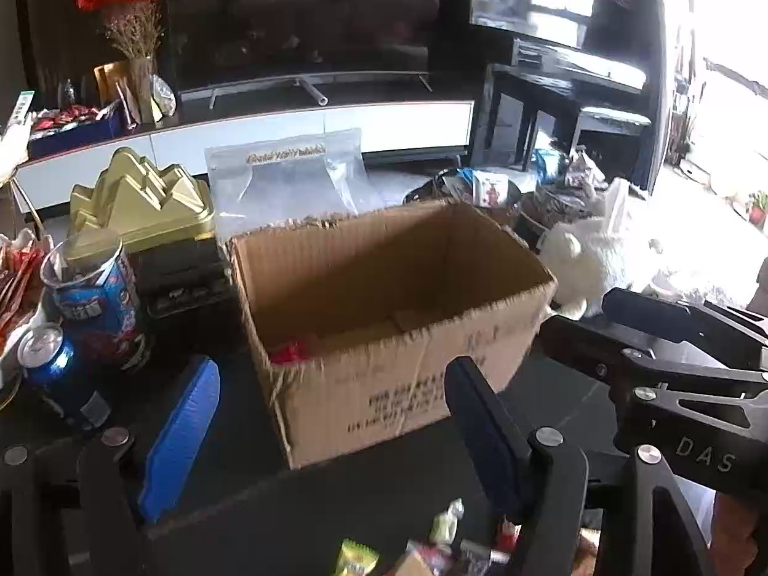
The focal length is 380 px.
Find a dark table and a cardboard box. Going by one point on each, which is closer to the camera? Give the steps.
Dark table: pixel (244, 541), depth ≈ 24.3 cm
Cardboard box: pixel (392, 313), depth ≈ 42.9 cm
Comparison: 24.3 < 42.9
Answer: dark table
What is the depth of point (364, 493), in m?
0.282
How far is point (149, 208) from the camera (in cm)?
41.4
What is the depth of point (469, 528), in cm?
24.7
